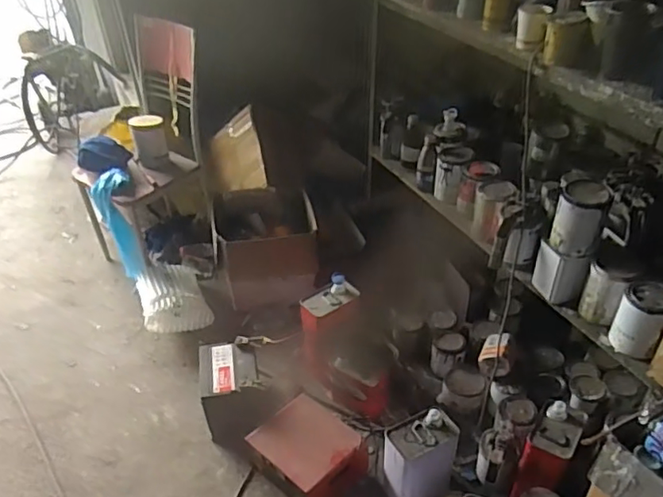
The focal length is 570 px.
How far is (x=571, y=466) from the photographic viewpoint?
1.319 metres

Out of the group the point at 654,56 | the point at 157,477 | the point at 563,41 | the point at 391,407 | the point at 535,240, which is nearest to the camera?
the point at 654,56

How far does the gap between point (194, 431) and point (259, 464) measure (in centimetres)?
30.2

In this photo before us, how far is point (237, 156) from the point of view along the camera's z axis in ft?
7.626

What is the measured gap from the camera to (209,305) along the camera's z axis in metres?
2.115

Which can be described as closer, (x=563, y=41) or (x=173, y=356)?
(x=563, y=41)

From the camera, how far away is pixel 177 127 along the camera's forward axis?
221.5cm

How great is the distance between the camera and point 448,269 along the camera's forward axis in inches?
80.64

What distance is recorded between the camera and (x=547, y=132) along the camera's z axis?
1605 millimetres

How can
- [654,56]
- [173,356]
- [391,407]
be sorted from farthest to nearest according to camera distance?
[173,356], [391,407], [654,56]

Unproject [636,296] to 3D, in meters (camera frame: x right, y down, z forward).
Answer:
(0.620, 0.101, 1.161)

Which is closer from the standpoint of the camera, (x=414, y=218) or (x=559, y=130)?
(x=559, y=130)

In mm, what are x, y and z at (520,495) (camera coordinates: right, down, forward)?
(480, 628, 1384)

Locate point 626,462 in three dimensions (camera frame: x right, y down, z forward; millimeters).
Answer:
(596, 434, 1109)

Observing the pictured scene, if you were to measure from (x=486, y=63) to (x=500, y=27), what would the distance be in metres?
0.851

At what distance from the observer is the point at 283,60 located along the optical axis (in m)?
2.601

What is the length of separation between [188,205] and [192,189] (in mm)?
76

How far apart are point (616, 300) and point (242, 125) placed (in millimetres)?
1563

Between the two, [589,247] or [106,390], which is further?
[106,390]

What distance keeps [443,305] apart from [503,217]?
74.4 centimetres

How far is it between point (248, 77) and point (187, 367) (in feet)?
4.485

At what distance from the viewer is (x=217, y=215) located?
2.131 metres

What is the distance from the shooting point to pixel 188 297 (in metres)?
2.004
